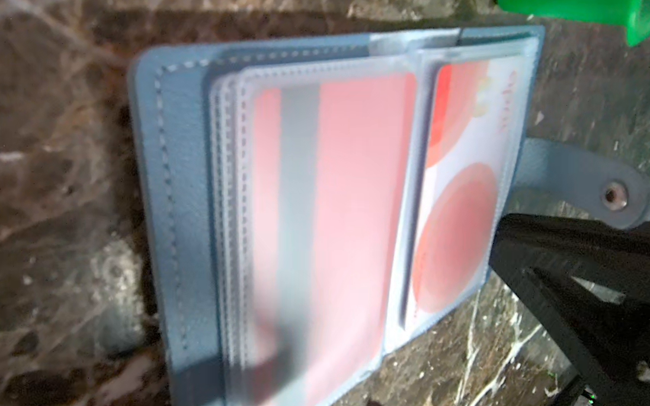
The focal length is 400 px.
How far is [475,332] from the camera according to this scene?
0.219 meters

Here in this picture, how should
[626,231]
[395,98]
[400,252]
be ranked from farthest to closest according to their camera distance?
1. [626,231]
2. [400,252]
3. [395,98]

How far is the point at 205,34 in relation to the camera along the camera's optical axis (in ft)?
0.235

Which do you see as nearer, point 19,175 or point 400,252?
point 19,175

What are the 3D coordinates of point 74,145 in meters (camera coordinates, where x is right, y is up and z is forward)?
(-0.042, 0.009, 0.060)

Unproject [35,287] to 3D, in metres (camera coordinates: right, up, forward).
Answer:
(-0.050, -0.014, 0.062)

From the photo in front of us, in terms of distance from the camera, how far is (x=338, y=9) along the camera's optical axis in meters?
0.094

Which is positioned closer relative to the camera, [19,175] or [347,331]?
[19,175]

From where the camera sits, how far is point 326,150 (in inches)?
3.52

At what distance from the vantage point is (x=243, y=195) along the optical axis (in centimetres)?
7.7

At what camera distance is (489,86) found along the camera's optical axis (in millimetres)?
135

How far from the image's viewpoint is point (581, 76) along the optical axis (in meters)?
0.221

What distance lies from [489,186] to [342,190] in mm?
83

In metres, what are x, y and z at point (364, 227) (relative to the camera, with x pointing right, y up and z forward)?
(0.009, -0.006, 0.108)

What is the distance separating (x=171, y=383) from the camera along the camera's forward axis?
82 mm

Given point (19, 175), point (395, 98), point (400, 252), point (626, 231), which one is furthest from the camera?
point (626, 231)

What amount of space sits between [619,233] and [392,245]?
0.092 m

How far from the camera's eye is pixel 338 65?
8.5 cm

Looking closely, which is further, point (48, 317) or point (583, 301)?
point (583, 301)

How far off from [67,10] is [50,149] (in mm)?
20

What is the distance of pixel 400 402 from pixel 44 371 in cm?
14.9

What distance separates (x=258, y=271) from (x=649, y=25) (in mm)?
129

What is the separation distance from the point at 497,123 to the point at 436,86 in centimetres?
4.4
